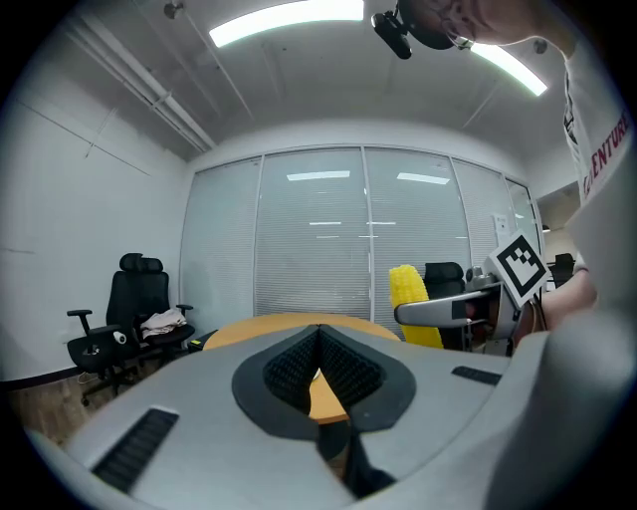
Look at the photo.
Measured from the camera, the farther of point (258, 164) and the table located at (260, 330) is point (258, 164).
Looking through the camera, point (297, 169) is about 1.4 meters away.
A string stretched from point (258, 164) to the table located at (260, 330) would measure 1.6 meters.
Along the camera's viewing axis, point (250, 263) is 1.3 meters out.
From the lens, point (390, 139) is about 1.3 meters away.
